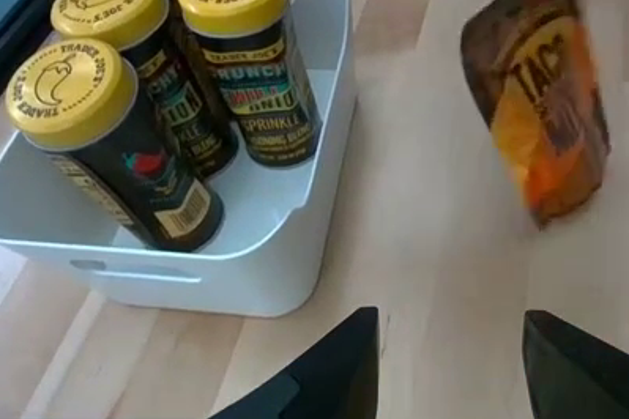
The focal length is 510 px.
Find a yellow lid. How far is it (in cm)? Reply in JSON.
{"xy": [70, 92], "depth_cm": 19.6}
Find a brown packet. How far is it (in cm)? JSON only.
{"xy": [525, 48], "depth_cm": 21.7}
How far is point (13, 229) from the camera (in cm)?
22.7
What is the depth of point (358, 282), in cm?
27.2
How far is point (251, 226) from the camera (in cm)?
29.0
